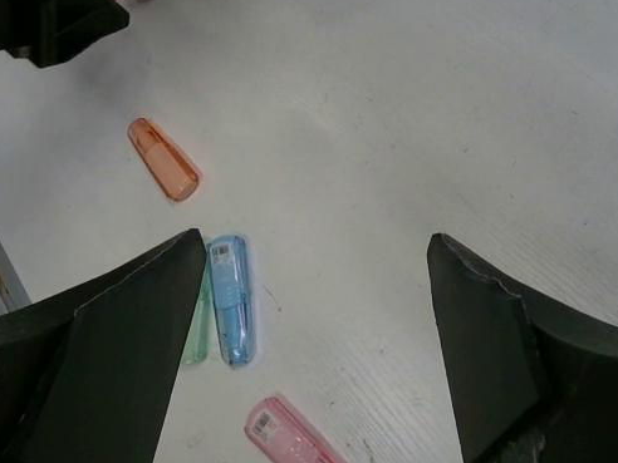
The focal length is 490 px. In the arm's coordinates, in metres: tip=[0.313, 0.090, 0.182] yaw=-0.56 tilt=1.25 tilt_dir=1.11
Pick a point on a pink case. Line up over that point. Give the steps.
Pink case: pixel (283, 434)
Going straight down, the gripper lands at: (404, 305)
Error right in the picture ≈ -0.072 m
Error up in the picture ≈ -0.073 m
Picture right, in the arm's axes = (cos(yaw), sin(yaw)) = (cos(-0.56), sin(-0.56)) = (0.847, -0.531)
Picture up, in the arm's axes = (-sin(yaw), cos(yaw)) = (0.531, 0.847)
Move = error right × picture right + error up × picture up = -0.072 × (0.847, -0.531) + (-0.073) × (0.531, 0.847) = (-0.100, -0.024) m
New position = tip + move = (0.313, 0.090) + (-0.100, -0.024) = (0.213, 0.066) m
Length of the move = √((-0.100)² + (-0.024)²) = 0.103 m
Lined up before moving (within 0.02 m)? 0.103 ≥ 0.02, so no
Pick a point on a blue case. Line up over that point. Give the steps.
Blue case: pixel (227, 264)
Going straight down, the gripper lands at: (404, 305)
Error right in the picture ≈ -0.115 m
Error up in the picture ≈ 0.029 m
Picture right, in the arm's axes = (cos(yaw), sin(yaw)) = (cos(-0.56), sin(-0.56)) = (0.847, -0.531)
Picture up, in the arm's axes = (-sin(yaw), cos(yaw)) = (0.531, 0.847)
Move = error right × picture right + error up × picture up = -0.115 × (0.847, -0.531) + 0.029 × (0.531, 0.847) = (-0.082, 0.086) m
New position = tip + move = (0.313, 0.090) + (-0.082, 0.086) = (0.231, 0.176) m
Length of the move = √((-0.082)² + 0.086²) = 0.119 m
Lined up before moving (within 0.02 m)? 0.119 ≥ 0.02, so no
